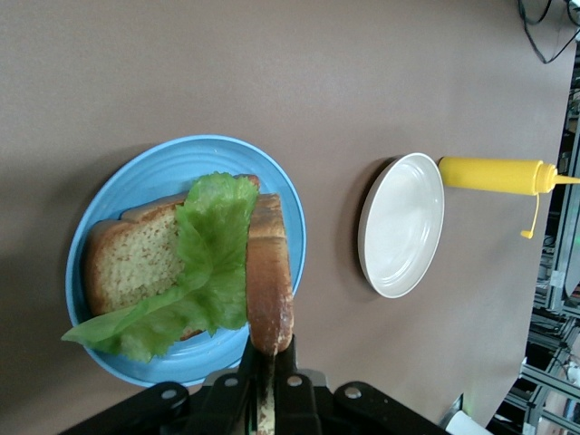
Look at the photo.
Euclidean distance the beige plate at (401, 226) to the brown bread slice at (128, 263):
15.2 inches
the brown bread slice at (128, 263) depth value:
9.3 inches
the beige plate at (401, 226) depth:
20.2 inches
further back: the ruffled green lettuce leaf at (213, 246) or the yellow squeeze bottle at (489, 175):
the yellow squeeze bottle
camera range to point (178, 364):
11.2 inches
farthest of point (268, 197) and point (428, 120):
point (428, 120)
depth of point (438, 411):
30.7 inches
